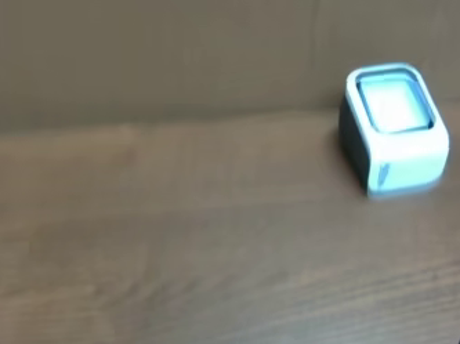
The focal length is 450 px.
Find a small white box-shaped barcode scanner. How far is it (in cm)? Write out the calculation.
Pixel: (393, 129)
Endpoints: (383, 66), (402, 193)
Span in pixels = √((402 - 383)² + (193 - 66)²) = 128 px
True span ≈ 14.6 cm
Distance from the camera = focal length · true span / span in pixels = 450 · 14.6 / 128 = 51.3 cm
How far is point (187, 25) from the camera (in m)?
0.53
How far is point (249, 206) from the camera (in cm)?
49.8
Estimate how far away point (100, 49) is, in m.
0.55
